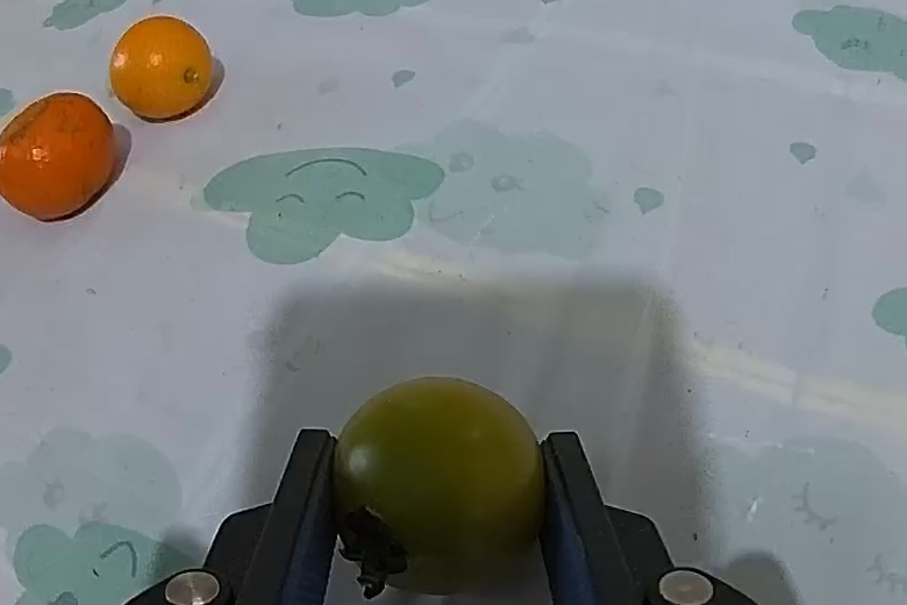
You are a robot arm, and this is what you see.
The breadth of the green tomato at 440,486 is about 3.2 cm.
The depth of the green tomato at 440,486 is 10.0 cm.
